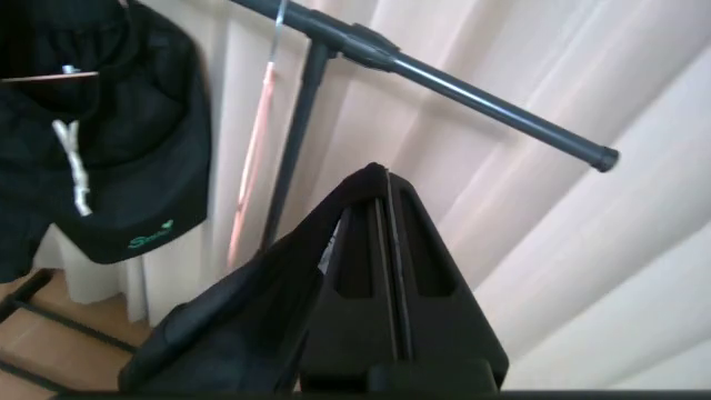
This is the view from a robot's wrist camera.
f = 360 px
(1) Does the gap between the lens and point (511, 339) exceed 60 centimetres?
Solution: Yes
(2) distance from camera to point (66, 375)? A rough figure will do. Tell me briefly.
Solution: About 102 centimetres from the camera.
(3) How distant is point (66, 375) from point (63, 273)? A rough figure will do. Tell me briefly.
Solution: Around 35 centimetres, point to point.
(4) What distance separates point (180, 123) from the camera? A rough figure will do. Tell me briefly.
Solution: Looks like 63 centimetres.
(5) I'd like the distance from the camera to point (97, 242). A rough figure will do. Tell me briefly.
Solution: Approximately 65 centimetres.
